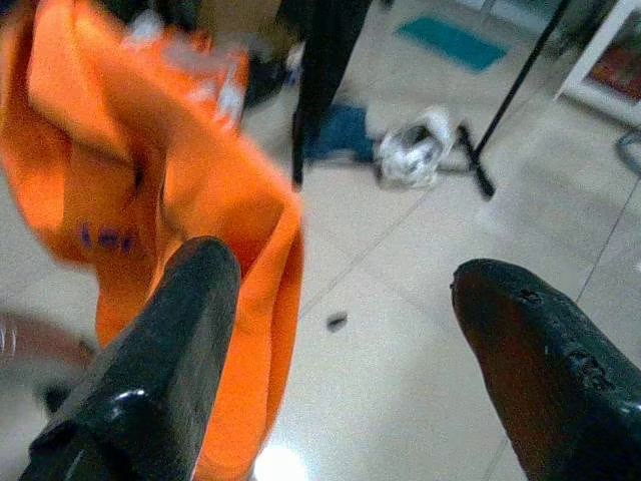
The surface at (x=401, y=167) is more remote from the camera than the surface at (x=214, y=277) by 112 centimetres.
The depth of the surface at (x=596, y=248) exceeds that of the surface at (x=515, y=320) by 109 centimetres.
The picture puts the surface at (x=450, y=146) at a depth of 128 centimetres.
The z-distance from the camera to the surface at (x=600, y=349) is 6 centimetres.
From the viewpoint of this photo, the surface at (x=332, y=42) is 107 centimetres away.
